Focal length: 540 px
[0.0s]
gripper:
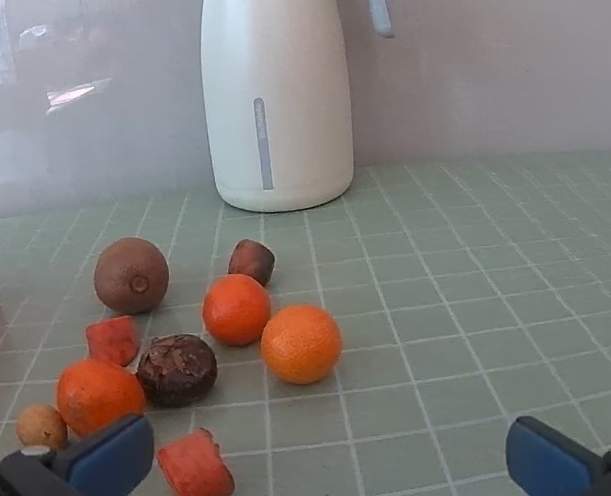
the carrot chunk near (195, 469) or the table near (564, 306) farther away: The table
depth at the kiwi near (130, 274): 315 mm
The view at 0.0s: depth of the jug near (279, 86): 416 mm
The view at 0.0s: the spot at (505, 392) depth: 243 mm
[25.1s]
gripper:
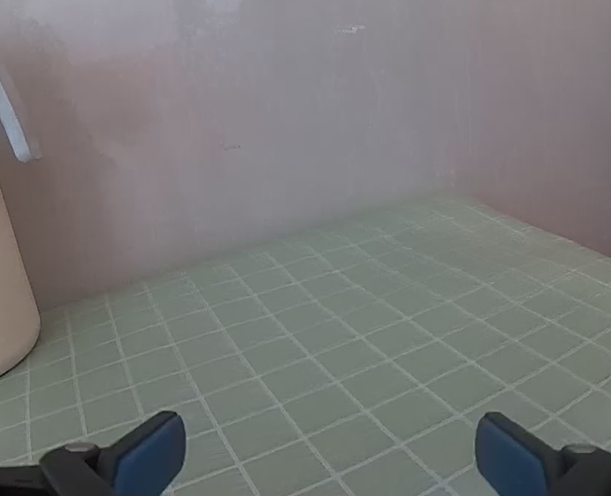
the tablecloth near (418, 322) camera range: 352 mm
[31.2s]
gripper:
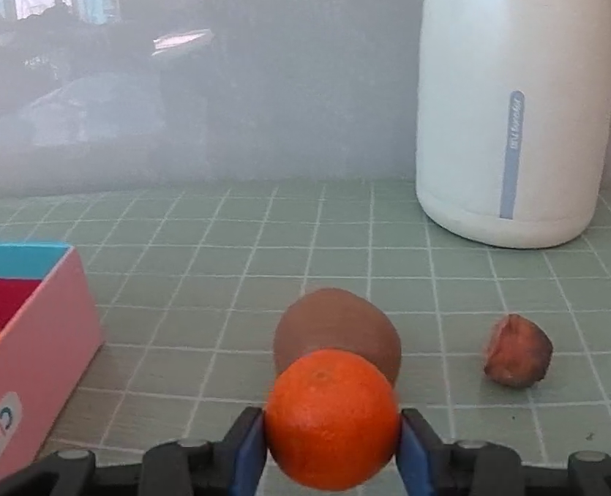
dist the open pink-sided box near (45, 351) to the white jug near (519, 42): 279 mm
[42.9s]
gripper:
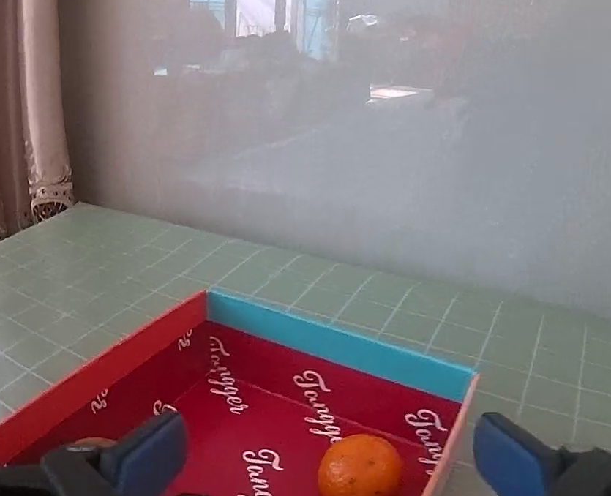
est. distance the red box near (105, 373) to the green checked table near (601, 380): 309 mm
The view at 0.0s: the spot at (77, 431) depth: 220 mm
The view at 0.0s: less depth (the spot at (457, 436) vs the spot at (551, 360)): The spot at (457, 436)
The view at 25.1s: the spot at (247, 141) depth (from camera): 504 mm
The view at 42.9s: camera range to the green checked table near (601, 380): 323 mm
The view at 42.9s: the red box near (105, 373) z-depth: 251 mm
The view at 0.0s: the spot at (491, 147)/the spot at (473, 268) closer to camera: The spot at (473, 268)
